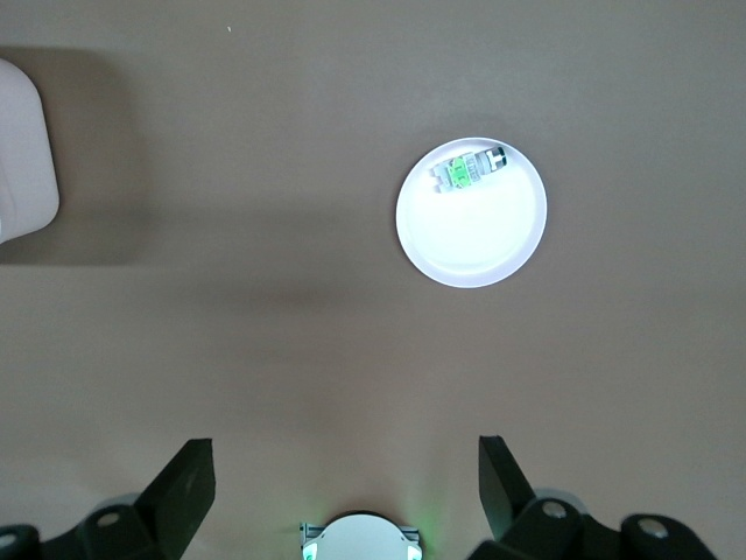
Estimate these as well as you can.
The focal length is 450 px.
You point straight at the pink plate at (471, 240) after moving 13.7 centimeters to the right and 6.4 centimeters up.
The forward distance from the fingertips along the approach axis to the pink plate at (471, 240) is 42.0 centimeters.
